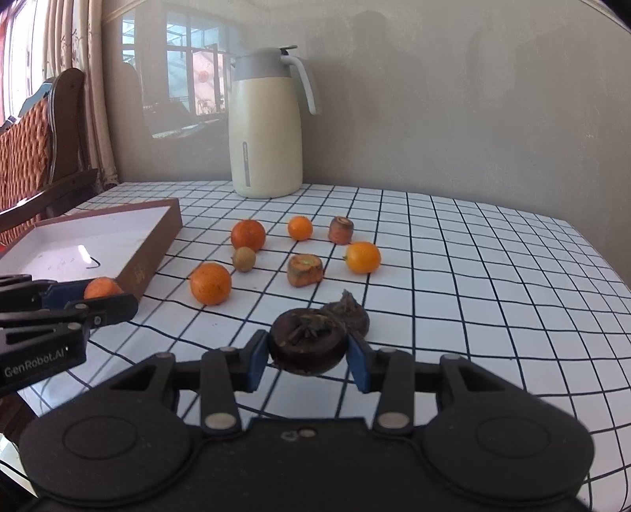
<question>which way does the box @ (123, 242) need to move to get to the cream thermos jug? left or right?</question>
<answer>right</answer>
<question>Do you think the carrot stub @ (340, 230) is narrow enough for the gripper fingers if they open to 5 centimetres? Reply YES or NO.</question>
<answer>YES.</answer>
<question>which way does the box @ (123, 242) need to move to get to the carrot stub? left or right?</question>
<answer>right</answer>
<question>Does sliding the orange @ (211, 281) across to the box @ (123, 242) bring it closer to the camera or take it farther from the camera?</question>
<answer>farther</answer>
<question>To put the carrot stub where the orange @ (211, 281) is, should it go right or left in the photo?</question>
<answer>left</answer>
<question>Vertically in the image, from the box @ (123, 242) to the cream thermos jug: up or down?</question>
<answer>up</answer>
